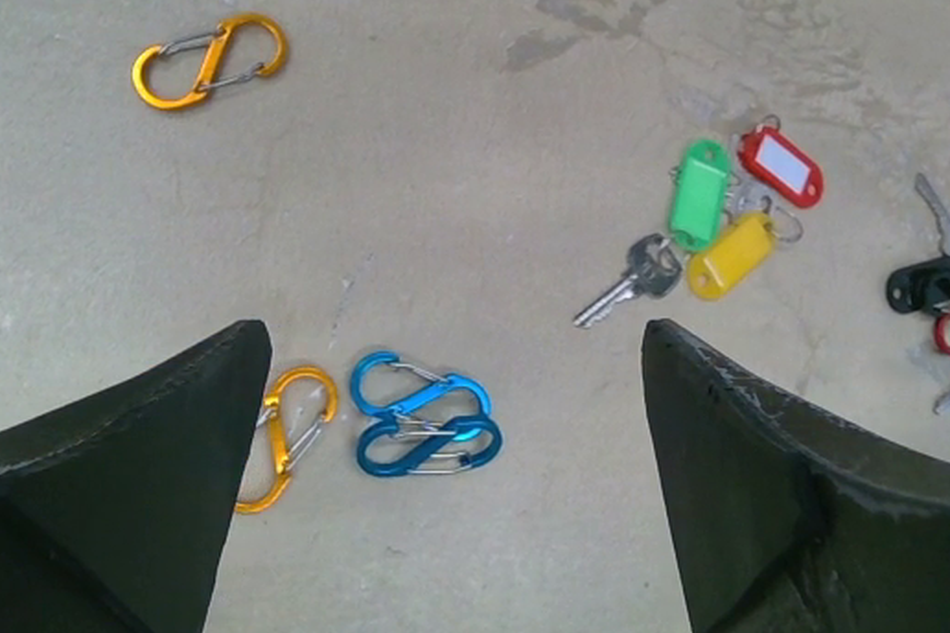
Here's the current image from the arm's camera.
where is the yellow tag at (744, 245) relative to the silver key at (654, 265) in camera left/right, up/down, forward/back terms? Report lengths in millimetres. No need to be exact. Positive means left and up and forward.
(-41, 8, 12)

In the camera image, is the silver key up or down from the red tag at (772, 159)?
down

Left or right: in which direction does the green tag at (702, 181) need to move to be horizontally centred, with the camera kept still?
left

